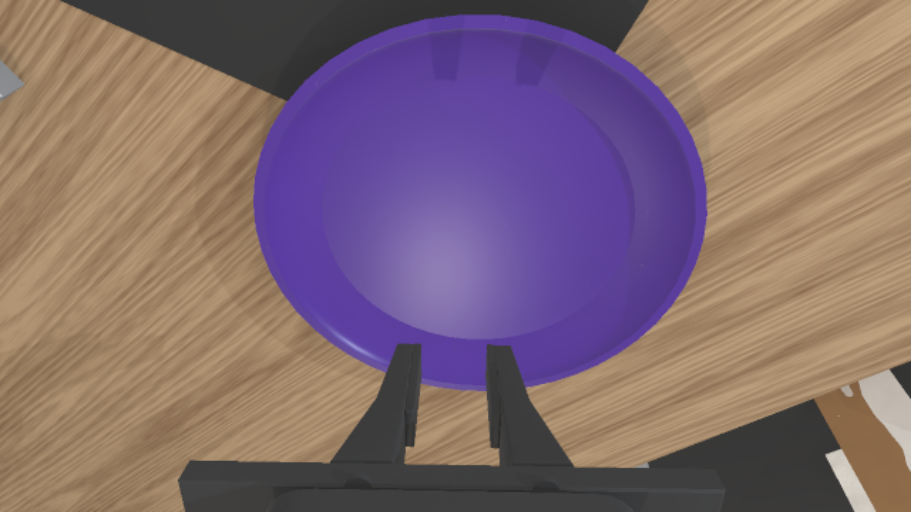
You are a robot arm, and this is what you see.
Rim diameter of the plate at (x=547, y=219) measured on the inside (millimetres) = 154
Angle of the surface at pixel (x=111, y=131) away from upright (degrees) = 90
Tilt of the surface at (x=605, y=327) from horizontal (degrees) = 28
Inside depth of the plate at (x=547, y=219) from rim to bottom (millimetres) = 11
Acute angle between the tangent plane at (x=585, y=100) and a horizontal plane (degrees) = 21
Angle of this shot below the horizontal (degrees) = 53
